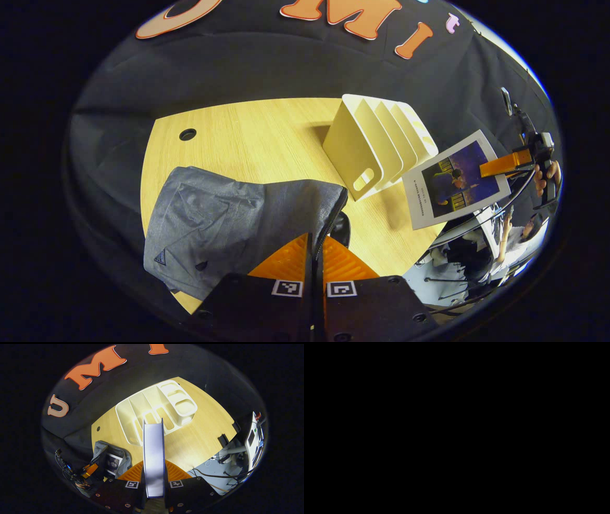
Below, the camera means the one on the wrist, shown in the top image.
From where the picture was taken, the wooden table seen at (250, 135) is about 0.457 metres away.
The distance of the grey schoolbag seen at (214, 223) from the wooden table seen at (250, 135) is about 0.298 metres.
In this image, the depth of the grey schoolbag seen at (214, 223) is roughly 0.263 metres.
